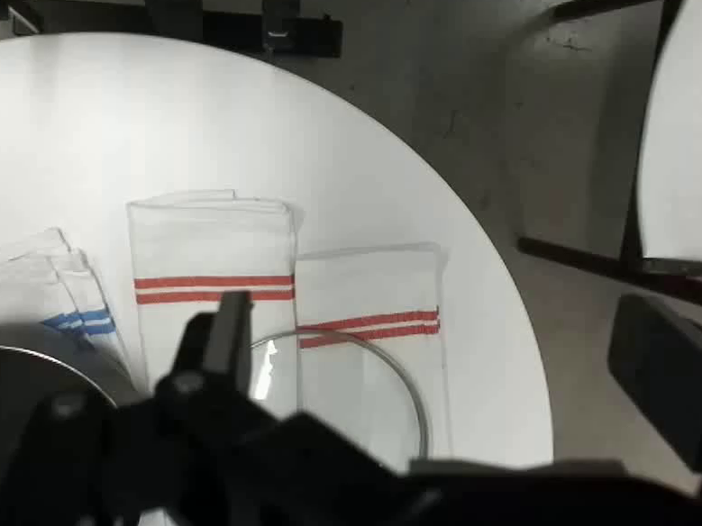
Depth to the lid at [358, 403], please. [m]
0.672
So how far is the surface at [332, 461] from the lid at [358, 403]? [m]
0.593
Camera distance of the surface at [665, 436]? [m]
0.146
